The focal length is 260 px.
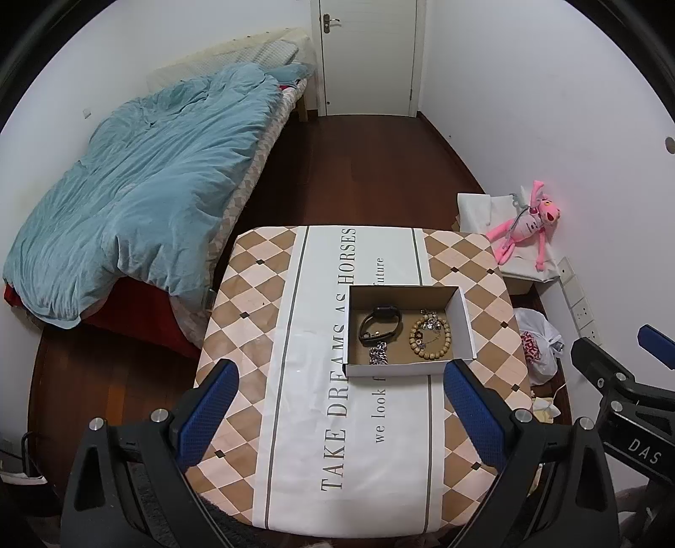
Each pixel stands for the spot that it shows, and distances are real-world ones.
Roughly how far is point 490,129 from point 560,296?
0.91 metres

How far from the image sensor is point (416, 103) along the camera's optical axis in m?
1.92

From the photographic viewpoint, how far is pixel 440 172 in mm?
1475

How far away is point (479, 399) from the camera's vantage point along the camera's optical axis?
0.259ft

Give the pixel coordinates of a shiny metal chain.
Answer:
[379, 353]

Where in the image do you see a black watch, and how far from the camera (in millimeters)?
(380, 325), 418 millimeters

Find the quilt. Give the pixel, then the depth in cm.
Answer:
[139, 194], 40.1 cm

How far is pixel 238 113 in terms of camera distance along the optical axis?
0.74m

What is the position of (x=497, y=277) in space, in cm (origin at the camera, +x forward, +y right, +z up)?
(46.5, 32.7, 2.1)

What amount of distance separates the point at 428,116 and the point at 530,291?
69.70 inches

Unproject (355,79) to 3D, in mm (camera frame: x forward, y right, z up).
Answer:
(1739, 144, 1829)

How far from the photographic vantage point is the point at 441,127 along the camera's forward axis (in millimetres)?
1616

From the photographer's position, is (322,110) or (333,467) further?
(322,110)

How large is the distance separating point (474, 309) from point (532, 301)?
707 millimetres

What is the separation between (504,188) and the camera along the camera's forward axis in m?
1.02

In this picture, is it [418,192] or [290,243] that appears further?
[418,192]

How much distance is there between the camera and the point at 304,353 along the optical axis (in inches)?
15.62

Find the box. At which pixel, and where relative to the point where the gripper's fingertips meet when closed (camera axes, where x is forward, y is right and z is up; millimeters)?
[462, 321], offset (225, 185, -16)

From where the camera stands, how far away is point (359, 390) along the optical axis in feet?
1.19

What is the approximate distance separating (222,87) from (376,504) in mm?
1945

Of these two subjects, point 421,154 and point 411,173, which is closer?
point 411,173
